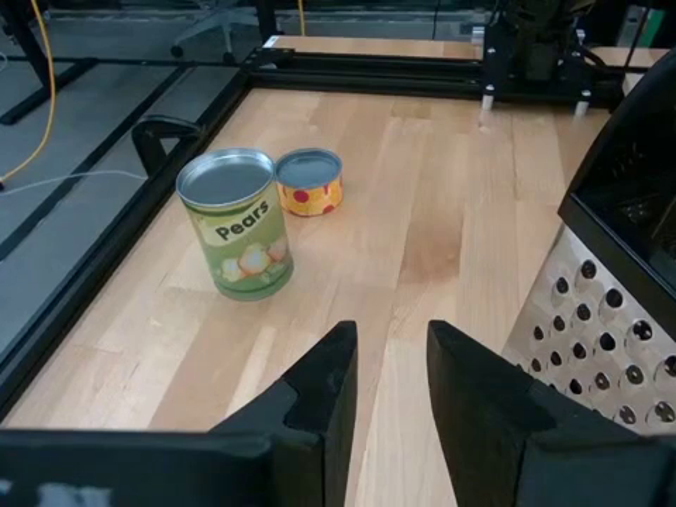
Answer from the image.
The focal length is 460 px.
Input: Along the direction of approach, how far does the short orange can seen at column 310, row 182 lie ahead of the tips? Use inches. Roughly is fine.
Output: 12
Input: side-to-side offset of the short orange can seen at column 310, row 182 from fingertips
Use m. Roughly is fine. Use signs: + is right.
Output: -0.04
